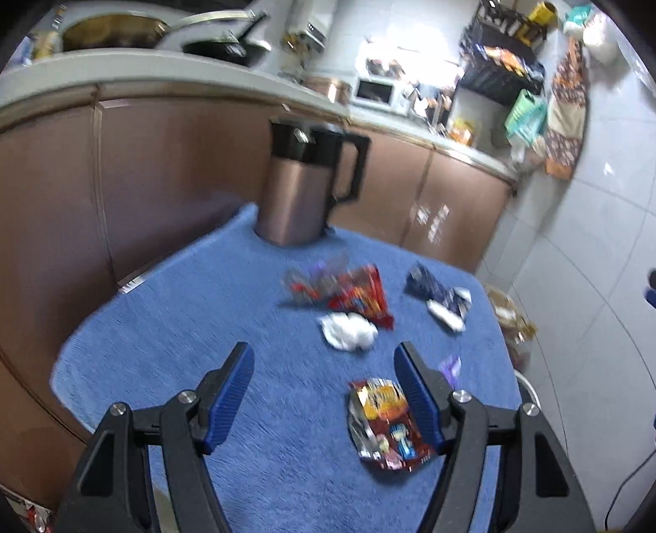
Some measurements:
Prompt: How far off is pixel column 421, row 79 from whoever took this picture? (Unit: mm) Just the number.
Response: 1177

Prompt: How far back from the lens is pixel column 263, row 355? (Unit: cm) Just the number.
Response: 26.7

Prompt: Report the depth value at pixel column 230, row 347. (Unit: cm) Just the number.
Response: 26.3

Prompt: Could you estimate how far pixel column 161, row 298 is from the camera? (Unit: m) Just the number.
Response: 0.293

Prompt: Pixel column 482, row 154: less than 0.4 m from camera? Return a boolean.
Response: false

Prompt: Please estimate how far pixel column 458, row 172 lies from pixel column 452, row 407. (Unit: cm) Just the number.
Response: 128.0

